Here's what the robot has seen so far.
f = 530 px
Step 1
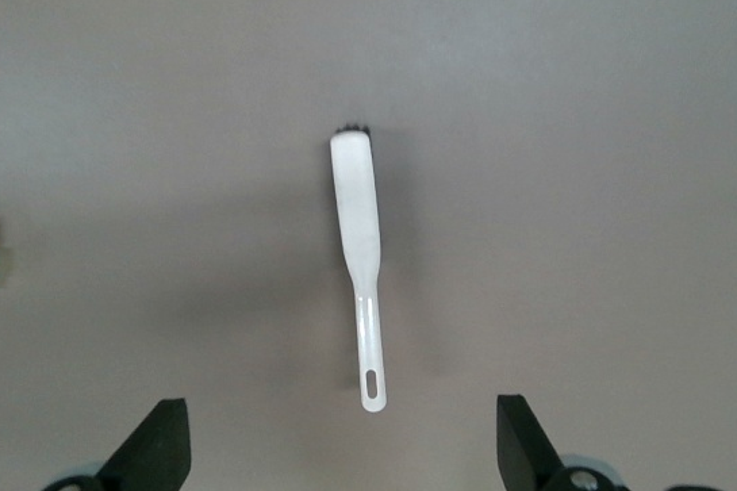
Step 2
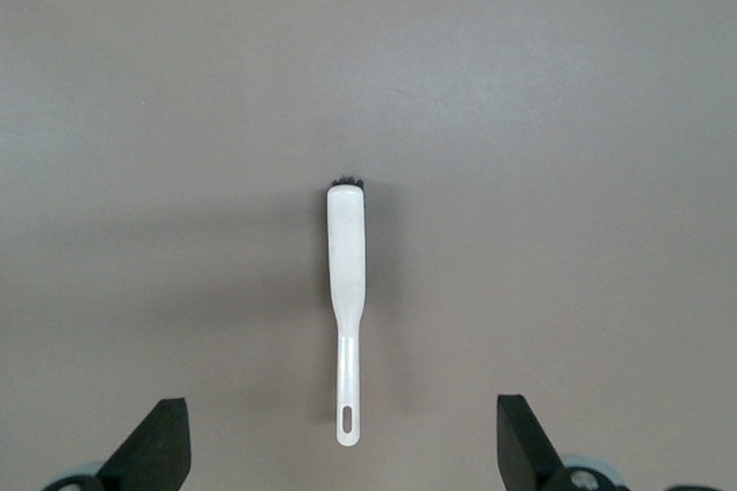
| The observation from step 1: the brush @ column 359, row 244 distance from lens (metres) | 0.530 |
